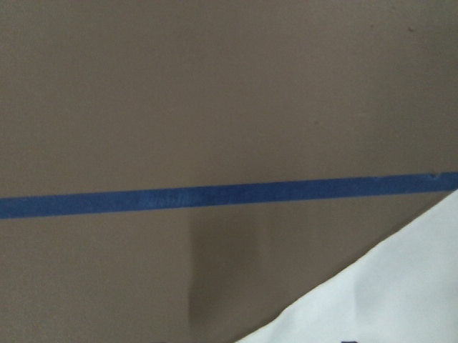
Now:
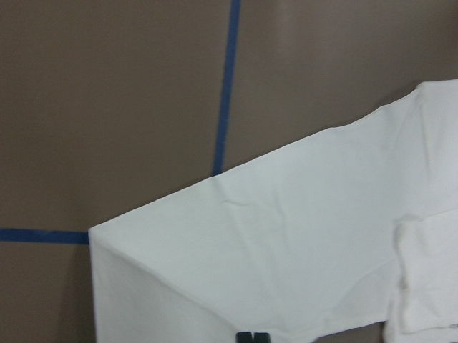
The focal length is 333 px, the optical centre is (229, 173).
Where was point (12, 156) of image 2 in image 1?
[379, 68]
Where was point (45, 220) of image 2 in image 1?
[436, 157]
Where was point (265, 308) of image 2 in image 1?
out of view
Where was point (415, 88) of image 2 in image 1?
out of view
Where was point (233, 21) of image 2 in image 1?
out of view
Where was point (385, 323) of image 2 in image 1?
out of view
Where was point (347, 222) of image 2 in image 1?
out of view
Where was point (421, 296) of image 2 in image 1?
out of view
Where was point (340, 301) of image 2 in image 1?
out of view
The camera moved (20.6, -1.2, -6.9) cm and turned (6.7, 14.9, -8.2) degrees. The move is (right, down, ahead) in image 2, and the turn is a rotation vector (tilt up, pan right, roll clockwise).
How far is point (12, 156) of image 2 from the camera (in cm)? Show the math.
In image 1: (379, 68)
Lens distortion: small
With the camera's turn undone = (379, 68) rotated by (-6.7, -14.9, 8.2) degrees = (291, 130)
Shift in x = 291 - 12 = 279 px
Pixels from centre = 291 - 229 = 62 px
Depth = (focal length · move right - pixels from centre · move ahead) / shift = (333 · 20.6 - 62 · (-6.9)) / 279 = (6859.8 - (-427.8)) / 279 = 7287.6 / 279 = 26.1 cm
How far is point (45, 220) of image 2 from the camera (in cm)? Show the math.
In image 1: (436, 157)
Lens distortion: small
With the camera's turn undone = (436, 157) rotated by (-6.7, -14.9, 8.2) degrees = (329, 216)
Shift in x = 329 - 45 = 284 px
Pixels from centre = 329 - 229 = 100 px
Depth = (focal length · move right - pixels from centre · move ahead) / shift = (333 · 20.6 - 100 · (-6.9)) / 284 = (6859.8 - (-690)) / 284 = 7549.8 / 284 = 26.6 cm
